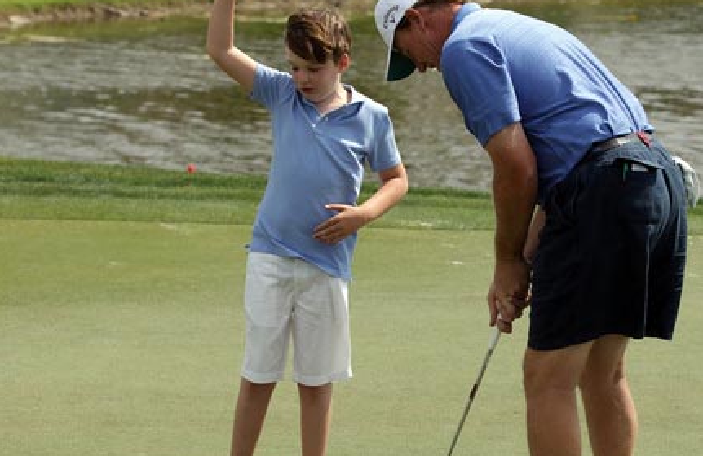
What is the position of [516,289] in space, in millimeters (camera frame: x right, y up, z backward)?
(378, -140, -9118)

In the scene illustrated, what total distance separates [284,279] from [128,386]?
258 cm

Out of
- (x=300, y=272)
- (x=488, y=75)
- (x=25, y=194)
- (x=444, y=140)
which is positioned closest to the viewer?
(x=488, y=75)

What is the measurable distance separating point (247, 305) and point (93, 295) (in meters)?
5.23

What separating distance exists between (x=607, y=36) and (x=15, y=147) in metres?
24.2

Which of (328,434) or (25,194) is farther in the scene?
(25,194)

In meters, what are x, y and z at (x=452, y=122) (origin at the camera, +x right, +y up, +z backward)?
(1.16, 1.21, -45.74)

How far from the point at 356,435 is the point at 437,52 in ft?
9.03

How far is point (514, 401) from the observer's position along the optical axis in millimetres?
12635

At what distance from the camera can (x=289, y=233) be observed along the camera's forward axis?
33.7 feet

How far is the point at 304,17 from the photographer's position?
399 inches

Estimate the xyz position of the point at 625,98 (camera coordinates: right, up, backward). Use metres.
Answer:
(0.63, 0.30, -9.18)

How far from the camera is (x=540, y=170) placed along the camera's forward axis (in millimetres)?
8949

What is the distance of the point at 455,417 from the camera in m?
12.1

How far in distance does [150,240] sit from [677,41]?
45.5 metres

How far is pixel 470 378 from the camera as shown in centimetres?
1315

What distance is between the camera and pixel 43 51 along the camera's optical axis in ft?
189

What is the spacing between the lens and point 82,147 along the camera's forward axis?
40.7m

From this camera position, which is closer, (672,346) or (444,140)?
(672,346)

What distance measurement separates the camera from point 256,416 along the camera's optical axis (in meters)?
10.5

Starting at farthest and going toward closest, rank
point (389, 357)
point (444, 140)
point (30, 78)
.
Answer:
point (30, 78) → point (444, 140) → point (389, 357)

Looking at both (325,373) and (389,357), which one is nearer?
(325,373)

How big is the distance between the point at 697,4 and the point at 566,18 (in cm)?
844
